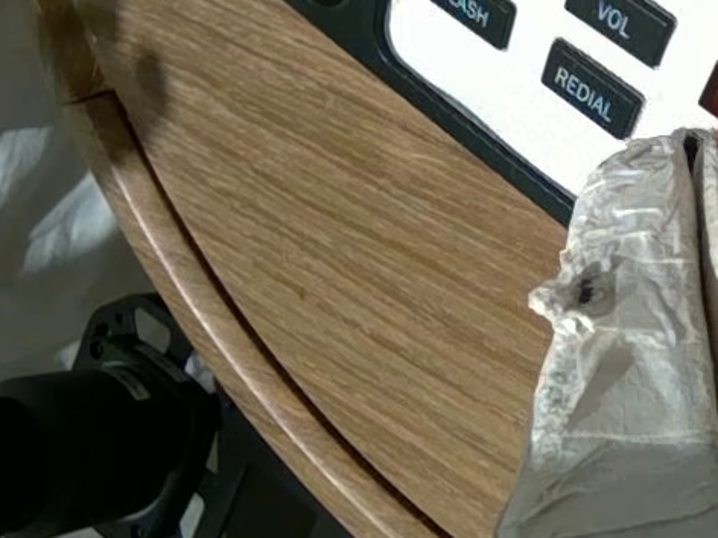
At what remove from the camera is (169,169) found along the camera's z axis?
27.0 cm

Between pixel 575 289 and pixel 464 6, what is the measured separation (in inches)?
2.27

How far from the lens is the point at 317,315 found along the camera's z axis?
24.5 cm

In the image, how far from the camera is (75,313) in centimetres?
76.0

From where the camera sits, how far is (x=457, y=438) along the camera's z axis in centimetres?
22.3

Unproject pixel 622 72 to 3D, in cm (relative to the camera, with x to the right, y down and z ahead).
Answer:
(3.4, -2.5, 12.1)

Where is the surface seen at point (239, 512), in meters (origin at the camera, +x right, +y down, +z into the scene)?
(-0.061, 0.134, 0.574)

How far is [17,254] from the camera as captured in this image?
0.725m

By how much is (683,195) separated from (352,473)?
0.167m

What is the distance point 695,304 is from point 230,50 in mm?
161

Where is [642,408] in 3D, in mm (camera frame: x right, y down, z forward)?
(24, 12, 80)

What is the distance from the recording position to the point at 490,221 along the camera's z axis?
0.188 metres

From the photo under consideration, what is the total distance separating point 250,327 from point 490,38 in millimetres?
153

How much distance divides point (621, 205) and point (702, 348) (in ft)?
0.081

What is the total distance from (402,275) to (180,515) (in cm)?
42.2

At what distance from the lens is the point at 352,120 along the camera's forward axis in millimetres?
207

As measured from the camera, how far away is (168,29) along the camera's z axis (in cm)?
24.4

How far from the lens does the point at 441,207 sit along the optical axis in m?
0.197
